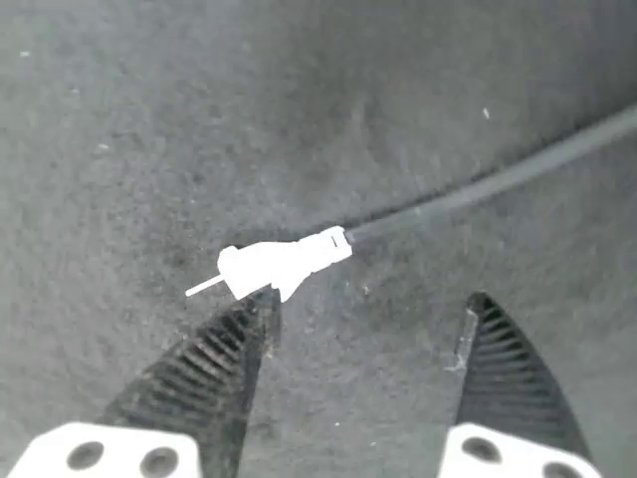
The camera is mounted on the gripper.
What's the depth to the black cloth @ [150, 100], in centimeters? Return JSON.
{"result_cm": 12.0}
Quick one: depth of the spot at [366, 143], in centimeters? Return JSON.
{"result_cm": 12.5}
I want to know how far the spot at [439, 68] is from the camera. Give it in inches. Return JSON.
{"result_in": 4.5}
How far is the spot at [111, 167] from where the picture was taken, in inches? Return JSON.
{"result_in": 5.1}
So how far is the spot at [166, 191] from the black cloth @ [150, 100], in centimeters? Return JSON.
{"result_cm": 2.7}
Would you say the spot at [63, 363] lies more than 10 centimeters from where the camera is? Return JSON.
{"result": true}
